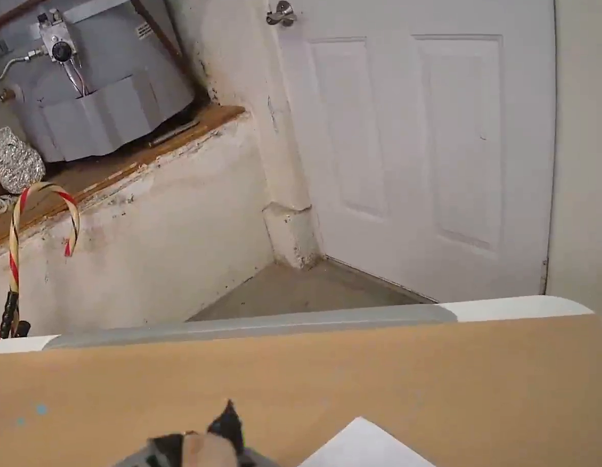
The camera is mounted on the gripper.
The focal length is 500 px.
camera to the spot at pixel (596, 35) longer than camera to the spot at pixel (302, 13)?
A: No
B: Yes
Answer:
A
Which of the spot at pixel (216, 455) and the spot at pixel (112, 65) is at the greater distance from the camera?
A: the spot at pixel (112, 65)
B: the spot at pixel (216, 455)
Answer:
A
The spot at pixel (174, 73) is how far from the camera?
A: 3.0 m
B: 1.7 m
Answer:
B
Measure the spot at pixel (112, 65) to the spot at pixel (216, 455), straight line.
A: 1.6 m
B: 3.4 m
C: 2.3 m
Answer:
A
